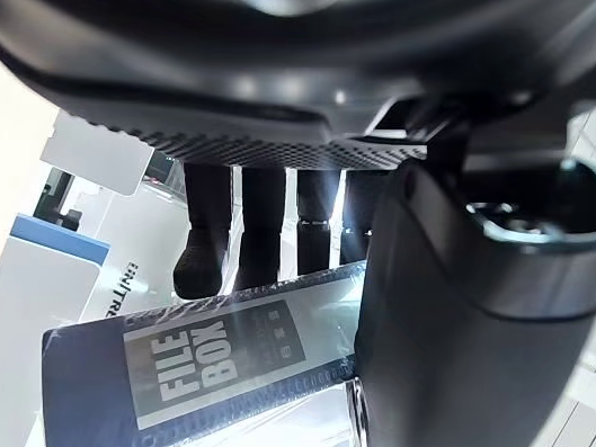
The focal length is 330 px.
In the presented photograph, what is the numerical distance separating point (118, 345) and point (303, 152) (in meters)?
0.062

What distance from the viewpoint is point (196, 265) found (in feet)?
0.378

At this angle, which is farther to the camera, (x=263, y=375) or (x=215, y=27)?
(x=263, y=375)

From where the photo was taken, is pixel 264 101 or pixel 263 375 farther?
pixel 263 375

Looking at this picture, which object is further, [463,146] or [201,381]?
[201,381]

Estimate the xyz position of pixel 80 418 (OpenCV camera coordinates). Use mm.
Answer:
(-46, 41, 67)

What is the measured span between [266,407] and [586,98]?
0.078m

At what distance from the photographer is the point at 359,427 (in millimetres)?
72

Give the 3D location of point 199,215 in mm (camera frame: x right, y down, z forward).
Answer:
(-36, -3, 123)

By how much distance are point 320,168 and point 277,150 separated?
2.0 centimetres

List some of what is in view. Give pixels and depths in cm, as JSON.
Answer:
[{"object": "pale printed label", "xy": [221, 352], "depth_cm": 7.8}]

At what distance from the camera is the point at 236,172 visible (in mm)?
125

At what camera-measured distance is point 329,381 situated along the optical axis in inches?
2.97

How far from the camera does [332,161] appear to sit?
82mm

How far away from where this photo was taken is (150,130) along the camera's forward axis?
0.062 m

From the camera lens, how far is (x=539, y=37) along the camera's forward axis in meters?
0.042

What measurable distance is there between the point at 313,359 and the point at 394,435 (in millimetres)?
25

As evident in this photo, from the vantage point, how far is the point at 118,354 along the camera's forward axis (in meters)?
0.076
